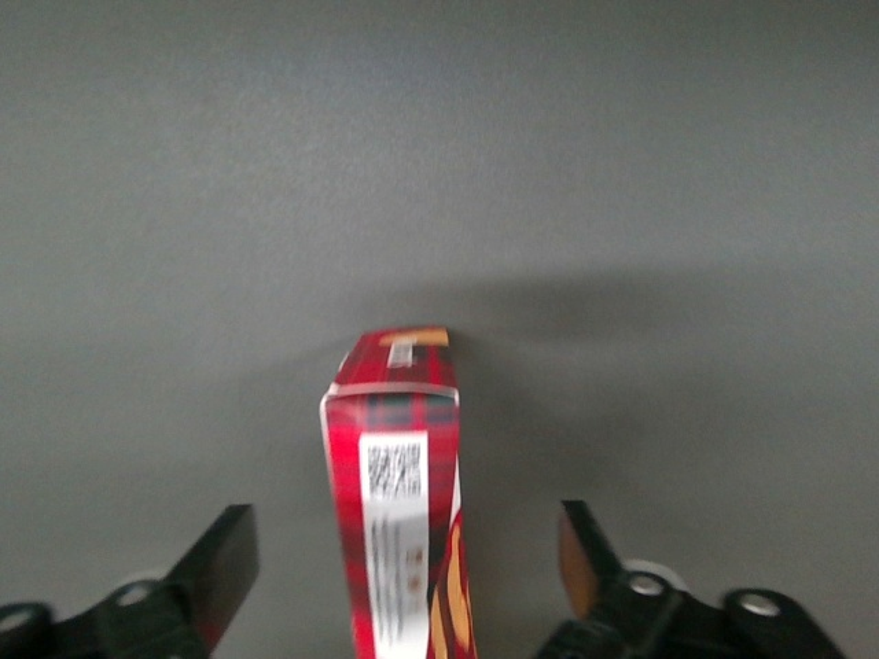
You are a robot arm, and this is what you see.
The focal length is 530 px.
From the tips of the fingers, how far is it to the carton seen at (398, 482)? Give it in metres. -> 0.017
